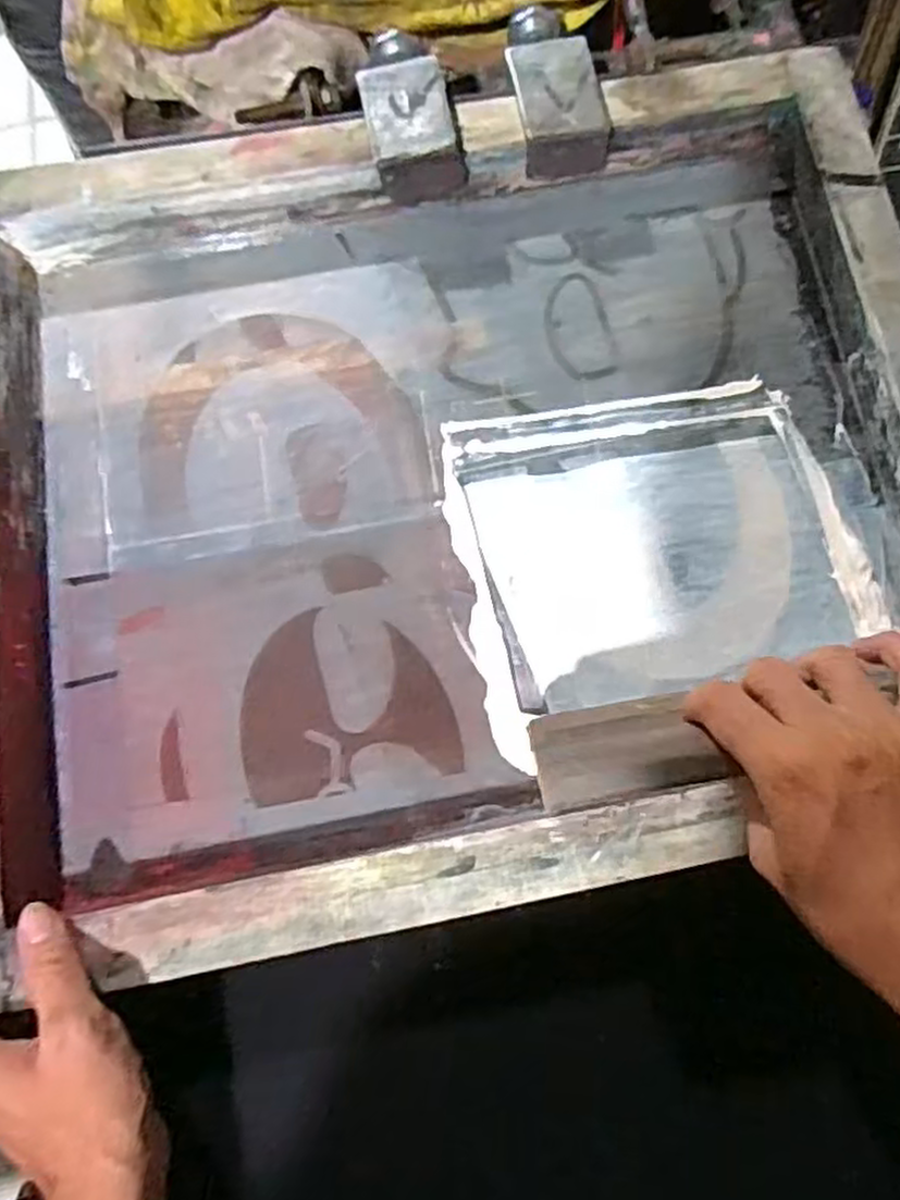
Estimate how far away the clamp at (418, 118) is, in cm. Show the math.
Opposite edges: (389, 30), (434, 199)
Real span ≈ 11.2 cm
Span in the image = √((434 − 389)² + (199 − 30)²) = 175 px
Focal length ≈ 810 px
Distance = focal length × real span ÷ span in the image = 810 × 11.2 ÷ 175 = 51.8 cm
